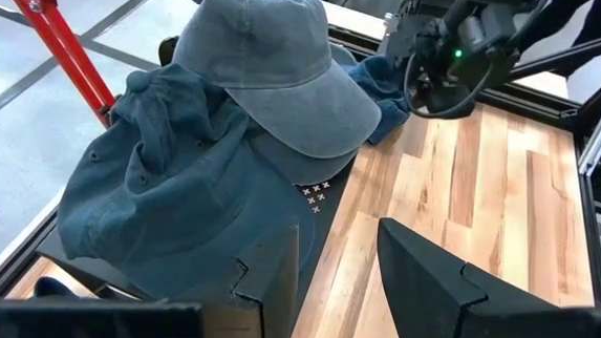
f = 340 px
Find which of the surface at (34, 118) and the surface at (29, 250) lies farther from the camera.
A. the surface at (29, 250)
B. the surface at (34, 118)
B
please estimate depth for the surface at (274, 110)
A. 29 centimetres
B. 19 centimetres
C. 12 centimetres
A
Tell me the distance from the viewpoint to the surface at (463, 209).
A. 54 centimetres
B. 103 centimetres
A
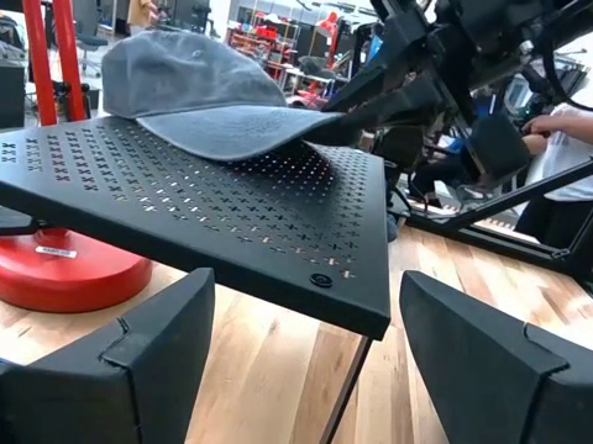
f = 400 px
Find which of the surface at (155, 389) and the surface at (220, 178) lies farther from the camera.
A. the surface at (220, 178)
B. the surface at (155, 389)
A
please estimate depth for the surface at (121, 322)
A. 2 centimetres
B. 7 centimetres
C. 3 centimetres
B
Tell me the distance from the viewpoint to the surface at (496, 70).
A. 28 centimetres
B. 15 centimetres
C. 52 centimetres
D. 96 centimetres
A
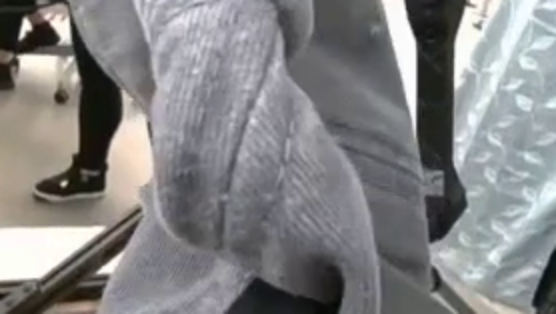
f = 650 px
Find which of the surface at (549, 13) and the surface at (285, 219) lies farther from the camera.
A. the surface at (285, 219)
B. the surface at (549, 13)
B
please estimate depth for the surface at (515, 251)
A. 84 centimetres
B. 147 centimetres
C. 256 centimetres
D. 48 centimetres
C
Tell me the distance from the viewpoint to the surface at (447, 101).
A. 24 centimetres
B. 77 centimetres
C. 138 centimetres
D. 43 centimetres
B
